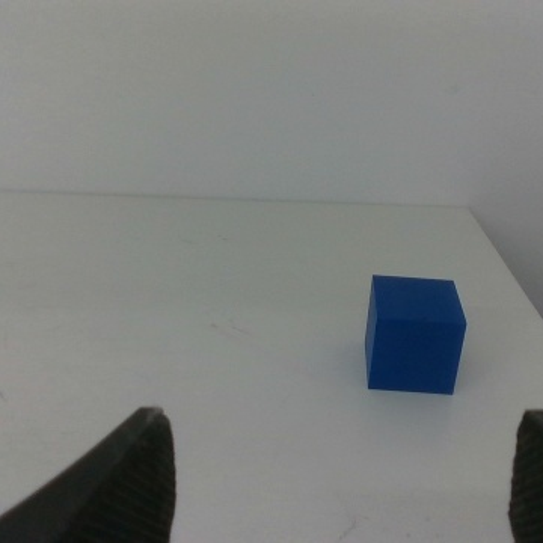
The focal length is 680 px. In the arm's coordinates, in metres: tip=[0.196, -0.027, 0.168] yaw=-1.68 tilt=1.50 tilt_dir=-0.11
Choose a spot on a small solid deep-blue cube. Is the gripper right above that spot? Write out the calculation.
Small solid deep-blue cube: at (418, 322)
Where the gripper would land: below the picture
Offset right in the picture ≈ 0.055 m
Offset up in the picture ≈ 0.230 m
Picture right, in the arm's axes = (cos(yaw), sin(yaw)) = (cos(-1.68), sin(-1.68)) = (-0.109, -0.994)
Picture up, in the arm's axes = (-sin(yaw), cos(yaw)) = (0.994, -0.109)
Move = offset right × picture right + offset up × picture up = 0.055 × (-0.109, -0.994) + 0.230 × (0.994, -0.109) = (0.223, -0.080) m
Goal = tip + move = (0.196, -0.027) + (0.223, -0.080) = (0.419, -0.107) m
Distance to move = √(0.223² + (-0.080)²) = 0.237 m
Lined up (within 0.02 m)? 0.237 ≥ 0.02, so no
